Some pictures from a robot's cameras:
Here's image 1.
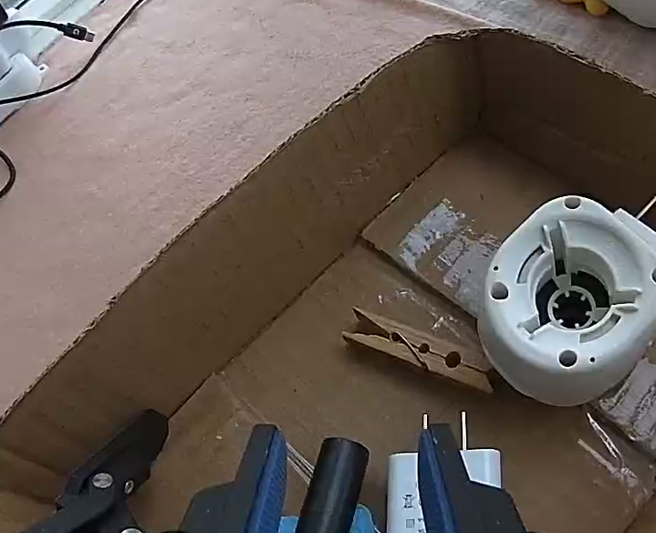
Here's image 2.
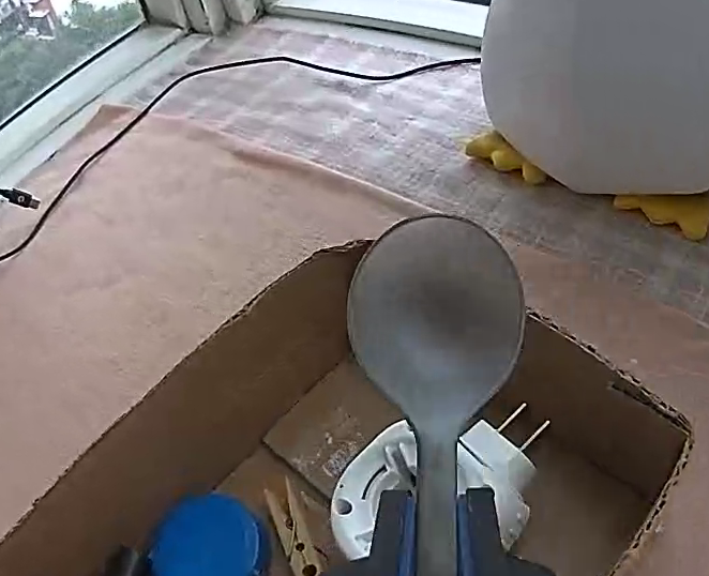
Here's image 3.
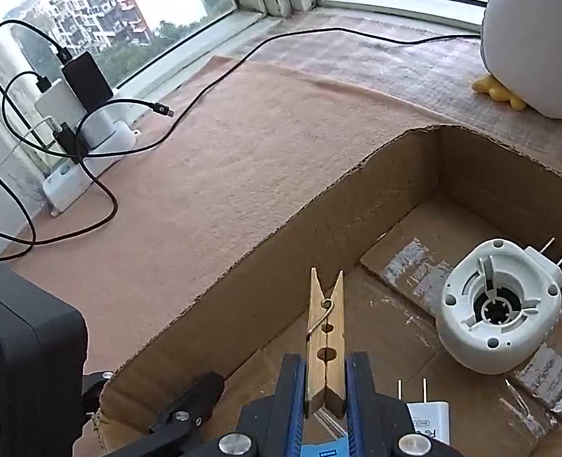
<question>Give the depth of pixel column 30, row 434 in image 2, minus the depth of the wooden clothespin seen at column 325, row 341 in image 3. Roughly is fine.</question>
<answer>22cm.</answer>
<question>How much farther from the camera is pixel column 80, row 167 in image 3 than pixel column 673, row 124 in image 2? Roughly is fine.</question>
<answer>12cm.</answer>
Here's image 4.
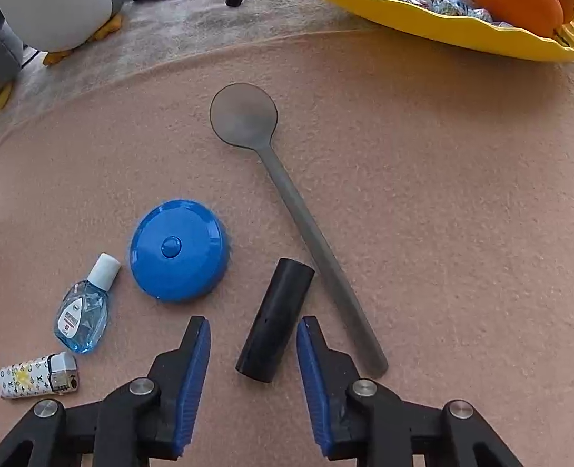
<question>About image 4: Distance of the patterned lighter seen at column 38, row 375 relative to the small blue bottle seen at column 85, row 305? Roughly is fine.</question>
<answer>Approximately 6cm.</answer>
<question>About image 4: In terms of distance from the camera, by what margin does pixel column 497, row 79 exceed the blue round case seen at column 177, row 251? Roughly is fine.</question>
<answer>Approximately 2cm.</answer>
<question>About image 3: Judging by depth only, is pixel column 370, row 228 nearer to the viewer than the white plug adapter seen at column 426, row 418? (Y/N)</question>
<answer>N.</answer>
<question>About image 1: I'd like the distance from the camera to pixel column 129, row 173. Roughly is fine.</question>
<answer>Approximately 31cm.</answer>
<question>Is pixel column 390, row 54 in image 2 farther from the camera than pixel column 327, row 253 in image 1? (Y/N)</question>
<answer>Y.</answer>
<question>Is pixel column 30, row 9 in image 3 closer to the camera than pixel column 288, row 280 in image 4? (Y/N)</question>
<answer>N.</answer>
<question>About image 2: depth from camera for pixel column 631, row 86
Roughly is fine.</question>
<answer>Approximately 30cm.</answer>
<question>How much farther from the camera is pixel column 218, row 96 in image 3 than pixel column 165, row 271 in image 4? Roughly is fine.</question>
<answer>32cm.</answer>
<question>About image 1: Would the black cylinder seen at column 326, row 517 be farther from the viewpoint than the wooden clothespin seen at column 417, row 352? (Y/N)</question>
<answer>N.</answer>
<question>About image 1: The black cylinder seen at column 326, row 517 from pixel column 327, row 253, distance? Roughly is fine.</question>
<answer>Approximately 11cm.</answer>
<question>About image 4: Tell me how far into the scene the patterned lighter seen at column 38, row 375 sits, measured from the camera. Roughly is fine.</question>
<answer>Approximately 14cm.</answer>
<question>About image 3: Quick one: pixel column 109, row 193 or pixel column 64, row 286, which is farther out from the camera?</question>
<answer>Pixel column 109, row 193.</answer>
